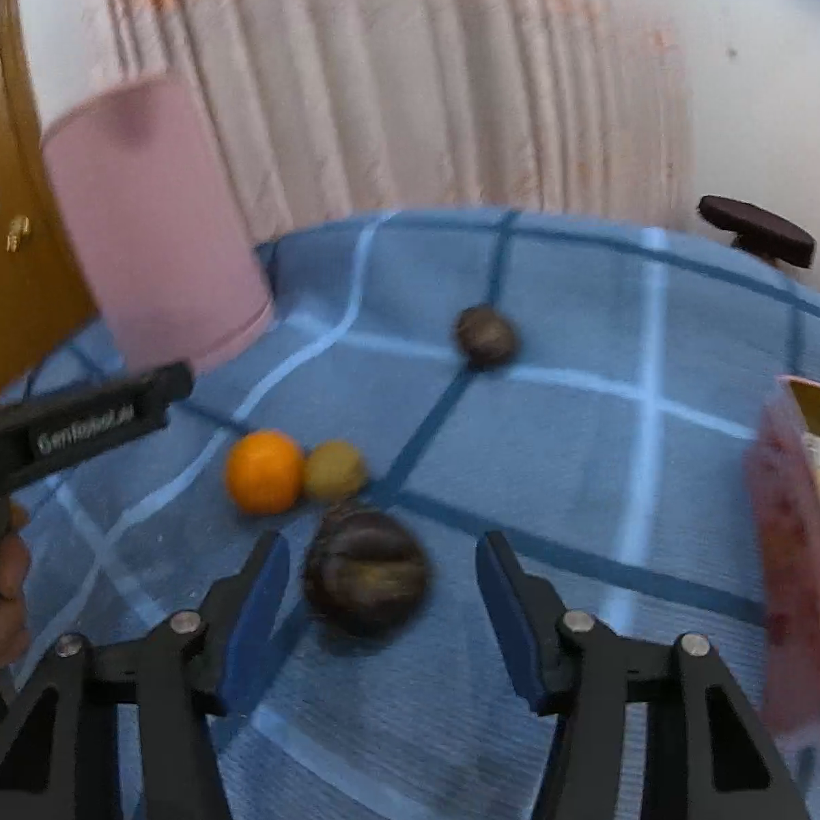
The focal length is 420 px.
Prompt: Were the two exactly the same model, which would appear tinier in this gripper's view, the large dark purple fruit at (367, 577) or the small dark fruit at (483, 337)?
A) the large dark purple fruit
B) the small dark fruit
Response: B

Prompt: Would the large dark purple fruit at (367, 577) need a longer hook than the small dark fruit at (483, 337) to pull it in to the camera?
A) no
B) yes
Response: A

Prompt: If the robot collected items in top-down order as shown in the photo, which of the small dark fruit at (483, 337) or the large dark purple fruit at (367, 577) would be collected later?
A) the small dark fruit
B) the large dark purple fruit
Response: B

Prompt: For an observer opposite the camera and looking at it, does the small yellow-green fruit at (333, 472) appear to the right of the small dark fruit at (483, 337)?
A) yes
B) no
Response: A

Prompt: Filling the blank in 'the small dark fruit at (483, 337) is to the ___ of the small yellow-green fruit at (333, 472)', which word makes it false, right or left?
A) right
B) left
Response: B

